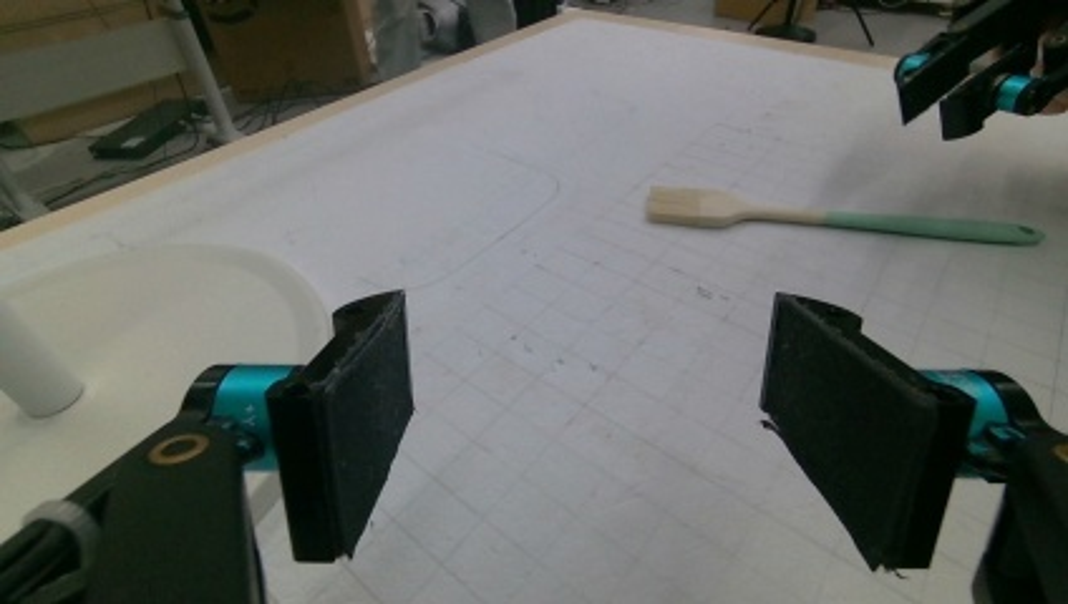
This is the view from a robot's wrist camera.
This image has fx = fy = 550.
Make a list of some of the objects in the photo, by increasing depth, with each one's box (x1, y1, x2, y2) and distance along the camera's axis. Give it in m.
- black electronic device: [761, 294, 1068, 604]; 0.088 m
- white cylinder: [0, 302, 83, 418]; 0.198 m
- white plate: [0, 247, 332, 539]; 0.242 m
- green-handled brush: [647, 186, 1043, 247]; 0.312 m
- white chair: [0, 0, 242, 221]; 1.442 m
- white cylinder: [161, 0, 242, 143]; 1.585 m
- black electronic device: [88, 101, 194, 161]; 1.940 m
- cardboard box: [196, 0, 373, 101]; 2.101 m

